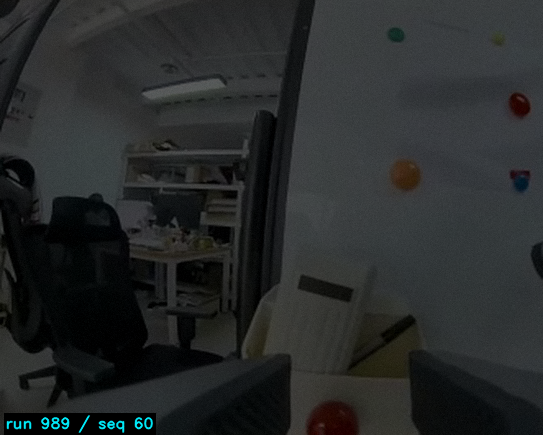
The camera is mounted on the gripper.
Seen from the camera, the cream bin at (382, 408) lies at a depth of 11.9 centimetres.
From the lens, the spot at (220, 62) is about 289.3 centimetres away.
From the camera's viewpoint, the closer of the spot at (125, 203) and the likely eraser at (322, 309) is the likely eraser at (322, 309).
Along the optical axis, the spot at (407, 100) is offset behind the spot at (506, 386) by 18.5 centimetres.
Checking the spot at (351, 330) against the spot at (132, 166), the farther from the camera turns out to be the spot at (132, 166).
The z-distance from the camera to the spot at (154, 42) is 252.4 centimetres.
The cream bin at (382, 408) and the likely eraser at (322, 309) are 7.7 centimetres apart.
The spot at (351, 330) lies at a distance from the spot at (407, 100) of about 24.3 centimetres.
